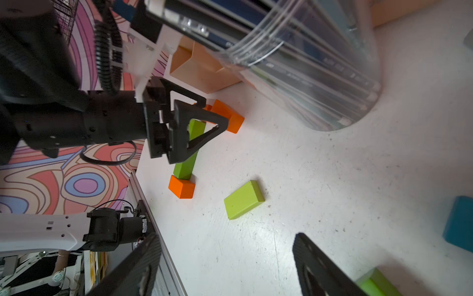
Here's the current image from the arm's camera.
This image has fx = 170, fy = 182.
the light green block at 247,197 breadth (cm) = 3
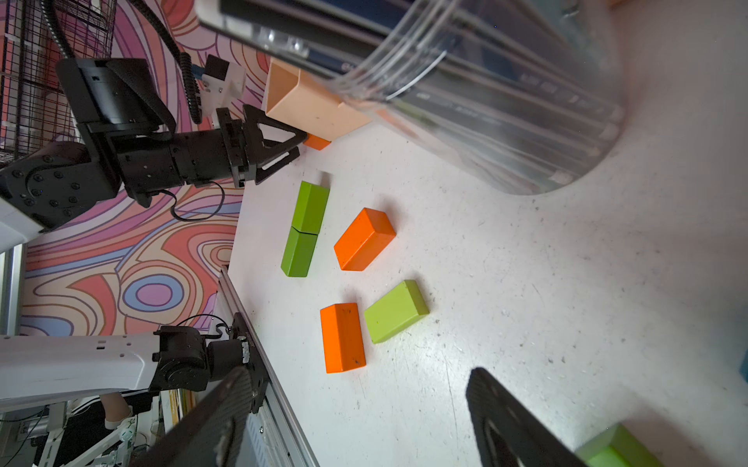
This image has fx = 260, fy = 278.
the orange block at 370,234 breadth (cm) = 4
